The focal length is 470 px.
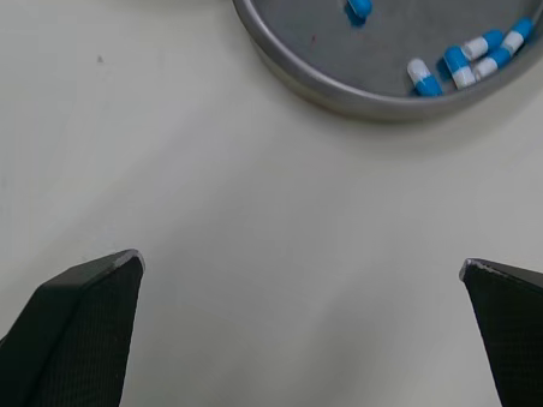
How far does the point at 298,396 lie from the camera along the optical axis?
15.5cm

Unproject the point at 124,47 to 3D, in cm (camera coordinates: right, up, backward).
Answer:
(-5.8, 6.1, -18.7)

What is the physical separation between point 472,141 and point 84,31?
0.160 meters

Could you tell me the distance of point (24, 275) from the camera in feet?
0.518

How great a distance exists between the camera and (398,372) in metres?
0.157

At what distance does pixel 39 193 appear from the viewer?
16.7cm

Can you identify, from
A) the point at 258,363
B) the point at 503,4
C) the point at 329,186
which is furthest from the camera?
the point at 503,4

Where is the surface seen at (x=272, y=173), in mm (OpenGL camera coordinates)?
(0, 11, -179)

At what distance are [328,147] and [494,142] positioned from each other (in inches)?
2.72

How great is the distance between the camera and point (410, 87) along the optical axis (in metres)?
0.196

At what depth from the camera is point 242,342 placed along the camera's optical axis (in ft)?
0.521

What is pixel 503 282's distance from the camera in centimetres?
8.5

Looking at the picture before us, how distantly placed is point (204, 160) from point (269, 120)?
30 millimetres

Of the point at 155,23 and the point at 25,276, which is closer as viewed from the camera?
the point at 25,276

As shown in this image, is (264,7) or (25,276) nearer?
(25,276)

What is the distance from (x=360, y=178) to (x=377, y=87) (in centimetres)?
4.0

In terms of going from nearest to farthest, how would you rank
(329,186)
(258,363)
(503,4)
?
1. (258,363)
2. (329,186)
3. (503,4)

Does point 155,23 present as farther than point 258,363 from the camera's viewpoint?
Yes

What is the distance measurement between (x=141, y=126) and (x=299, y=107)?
0.062 m

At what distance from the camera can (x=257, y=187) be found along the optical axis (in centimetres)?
17.7

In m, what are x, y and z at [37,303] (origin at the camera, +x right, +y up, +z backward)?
(-0.035, -0.015, -0.068)

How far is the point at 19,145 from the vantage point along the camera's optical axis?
0.561 feet

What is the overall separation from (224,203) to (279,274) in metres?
0.033
